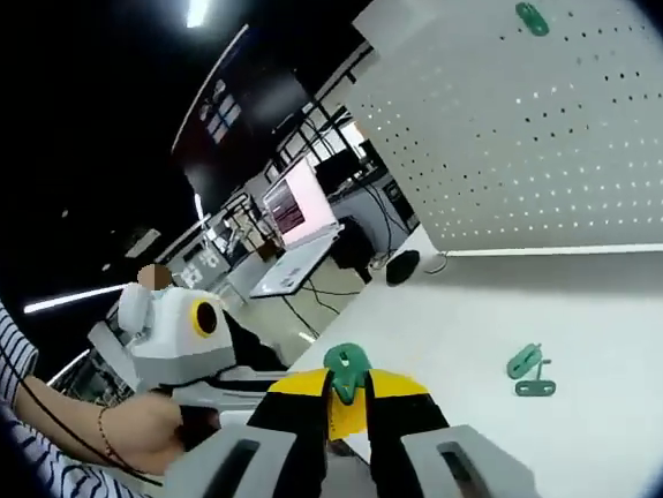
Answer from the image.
distance camera to the black mouse at x=400, y=269 (centimeters) = 51.7
spatial distance the black mouse at x=400, y=269 to the green hook assembly at x=346, y=367 (centimeters) = 43.1
extra camera distance pixel x=238, y=263 compared to the green hook assembly at x=346, y=367 (centimeters) = 432.5
